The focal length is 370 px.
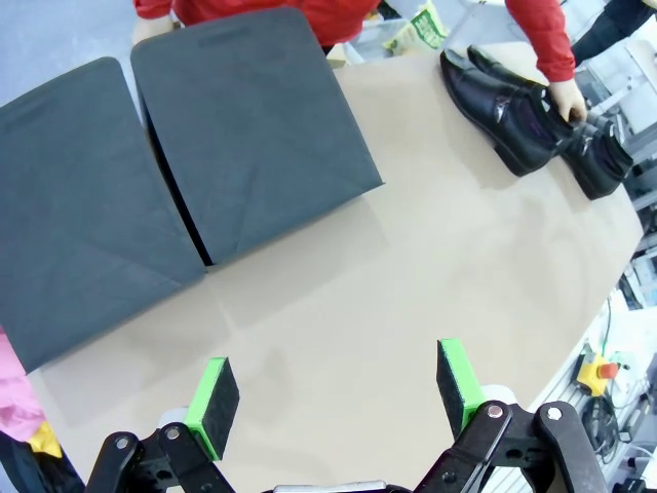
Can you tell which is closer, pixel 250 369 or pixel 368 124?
pixel 250 369

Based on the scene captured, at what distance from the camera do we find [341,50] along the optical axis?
57.49 inches

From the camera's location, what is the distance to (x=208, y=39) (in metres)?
0.341

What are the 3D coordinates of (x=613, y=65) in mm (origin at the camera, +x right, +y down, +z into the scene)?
(2824, -1868, 2591)

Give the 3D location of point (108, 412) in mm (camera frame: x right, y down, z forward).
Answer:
(-234, 168, 318)

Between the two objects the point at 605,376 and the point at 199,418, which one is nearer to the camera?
the point at 199,418

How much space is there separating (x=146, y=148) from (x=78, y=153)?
0.226 ft

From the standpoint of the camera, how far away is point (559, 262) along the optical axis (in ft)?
1.886

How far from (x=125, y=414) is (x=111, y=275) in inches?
5.94

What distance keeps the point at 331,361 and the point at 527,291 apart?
338mm

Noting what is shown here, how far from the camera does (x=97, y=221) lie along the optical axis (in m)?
0.295

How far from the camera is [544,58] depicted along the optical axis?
1.615 feet

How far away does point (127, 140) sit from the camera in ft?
1.006

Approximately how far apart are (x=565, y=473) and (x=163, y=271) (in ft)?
1.090

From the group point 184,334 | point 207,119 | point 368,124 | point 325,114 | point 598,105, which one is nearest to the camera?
point 207,119

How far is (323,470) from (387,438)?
0.086 meters

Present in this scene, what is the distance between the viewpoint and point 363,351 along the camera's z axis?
1.391 ft

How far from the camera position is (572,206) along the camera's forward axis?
24.86 inches

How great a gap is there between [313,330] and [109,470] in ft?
1.128

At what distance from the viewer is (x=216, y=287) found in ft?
1.289

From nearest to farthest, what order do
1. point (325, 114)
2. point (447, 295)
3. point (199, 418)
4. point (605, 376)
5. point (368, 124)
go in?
point (199, 418), point (325, 114), point (447, 295), point (368, 124), point (605, 376)

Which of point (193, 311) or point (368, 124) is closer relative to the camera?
point (193, 311)

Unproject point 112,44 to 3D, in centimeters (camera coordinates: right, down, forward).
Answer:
(-107.7, -102.6, 141.1)
